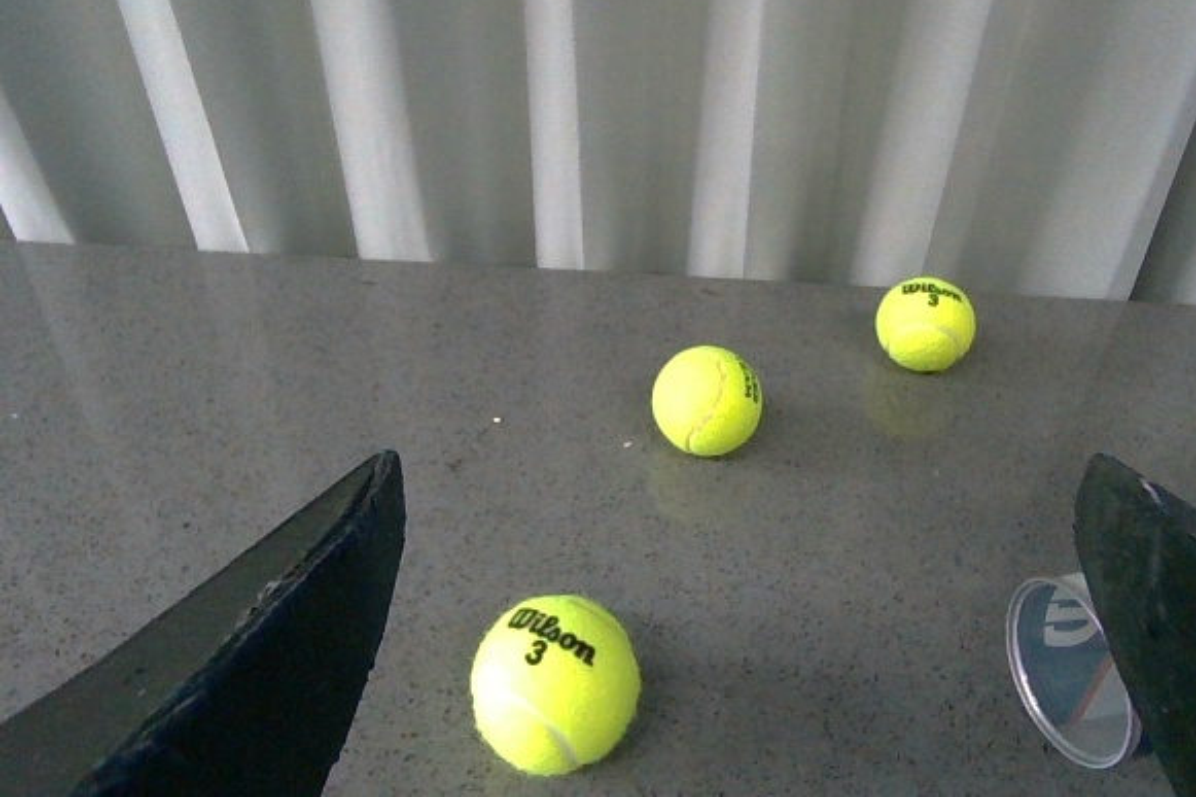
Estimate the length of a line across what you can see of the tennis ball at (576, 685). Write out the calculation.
Physical span ≈ 6.6 cm
Edge pixels: (472, 685), (639, 685)
Apparent span = 639 - 472 = 167 px
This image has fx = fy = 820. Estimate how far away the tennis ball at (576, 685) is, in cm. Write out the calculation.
Depth = focal length * physical span / apparent span = 820 * 6.6 / 167 = 32.4 cm
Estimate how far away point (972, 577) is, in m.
0.44
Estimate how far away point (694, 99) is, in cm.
63.7
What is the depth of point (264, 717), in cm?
7.0
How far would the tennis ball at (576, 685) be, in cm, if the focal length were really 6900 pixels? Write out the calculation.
Depth = focal length * physical span / apparent span = 6900 * 6.6 / 167 = 272.7 cm
